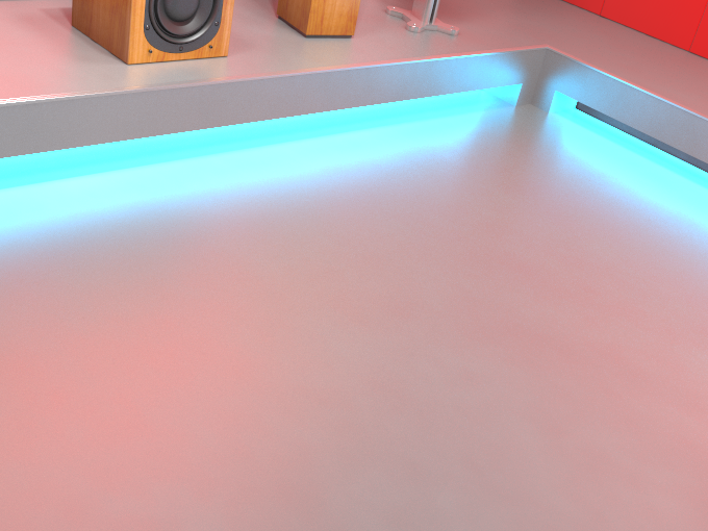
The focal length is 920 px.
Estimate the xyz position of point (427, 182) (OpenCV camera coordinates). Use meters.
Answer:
(0.24, -0.27, 3.02)

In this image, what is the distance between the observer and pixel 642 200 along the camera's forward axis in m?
3.24

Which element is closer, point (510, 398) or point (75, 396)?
point (75, 396)

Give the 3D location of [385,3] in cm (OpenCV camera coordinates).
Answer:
(13, -110, 391)

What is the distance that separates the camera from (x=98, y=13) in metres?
2.78

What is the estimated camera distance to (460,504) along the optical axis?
1762mm

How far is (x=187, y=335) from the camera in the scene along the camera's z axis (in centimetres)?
206

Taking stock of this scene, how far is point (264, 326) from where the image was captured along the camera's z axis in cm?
215

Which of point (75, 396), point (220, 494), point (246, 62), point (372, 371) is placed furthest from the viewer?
point (246, 62)

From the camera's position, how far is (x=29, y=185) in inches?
98.7

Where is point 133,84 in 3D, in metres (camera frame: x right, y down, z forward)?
(-0.62, -0.51, 2.60)

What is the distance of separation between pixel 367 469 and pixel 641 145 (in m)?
2.42

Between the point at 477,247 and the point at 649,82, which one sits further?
the point at 649,82

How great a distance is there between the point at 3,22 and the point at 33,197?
0.71 metres

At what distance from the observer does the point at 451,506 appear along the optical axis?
1.75 metres

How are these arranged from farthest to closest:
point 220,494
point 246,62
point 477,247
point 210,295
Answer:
point 246,62 → point 477,247 → point 210,295 → point 220,494

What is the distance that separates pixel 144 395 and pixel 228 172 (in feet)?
3.59

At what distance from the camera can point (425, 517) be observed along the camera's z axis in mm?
1714

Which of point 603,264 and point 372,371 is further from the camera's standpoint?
point 603,264

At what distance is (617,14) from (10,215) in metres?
3.15

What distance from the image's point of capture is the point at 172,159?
9.22ft

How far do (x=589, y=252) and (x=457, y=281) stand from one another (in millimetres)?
540

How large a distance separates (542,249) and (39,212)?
1433mm
